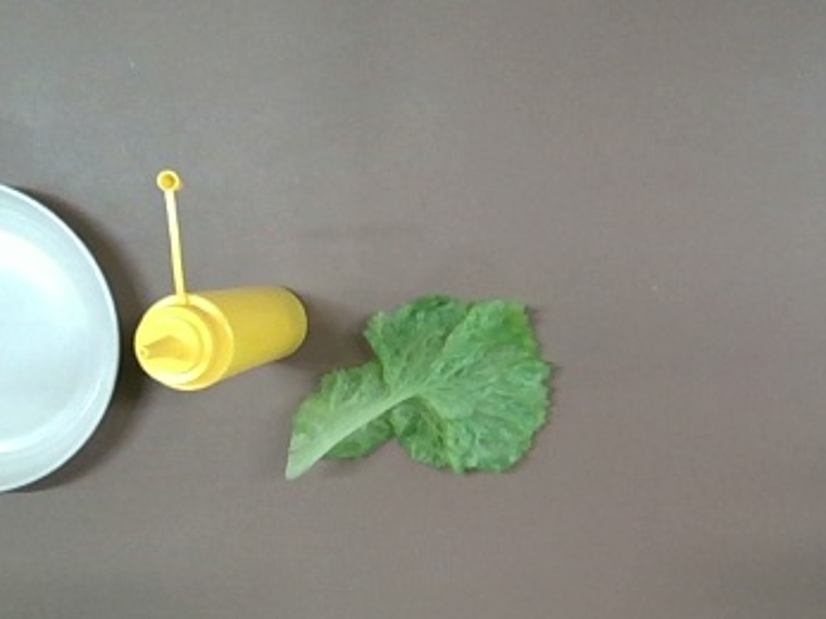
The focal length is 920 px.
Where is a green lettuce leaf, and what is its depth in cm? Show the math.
Pixel: (455, 379)
Opposite edges: (317, 388), (546, 381)
Span in pixels = √((546 - 317)² + (388 - 381)²) = 229 px
Real span ≈ 14.2 cm
Depth = focal length × real span / span in pixels = 920 × 14.2 / 229 = 57.0 cm
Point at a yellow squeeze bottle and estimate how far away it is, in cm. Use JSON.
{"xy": [196, 336], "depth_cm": 43.5}
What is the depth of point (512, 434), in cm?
58.1
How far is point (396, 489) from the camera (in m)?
0.597
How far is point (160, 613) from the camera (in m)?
0.609
